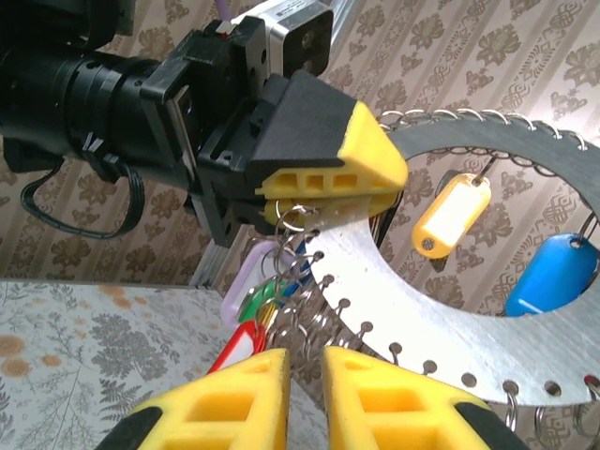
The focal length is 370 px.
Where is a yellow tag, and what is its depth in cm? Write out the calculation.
Location: (452, 218)
Edge pixels: (420, 254), (476, 183)
Size in pixels = √((476 - 420)² + (254 - 183)²) = 90 px
Actual size ≈ 4.4 cm
Distance from the camera = focal length · actual size / size in pixels = 370 · 4.4 / 90 = 18.1 cm
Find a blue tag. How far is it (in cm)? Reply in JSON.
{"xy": [553, 272], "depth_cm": 15.7}
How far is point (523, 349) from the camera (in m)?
0.113
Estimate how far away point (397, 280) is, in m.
0.132
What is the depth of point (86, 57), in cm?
16.3
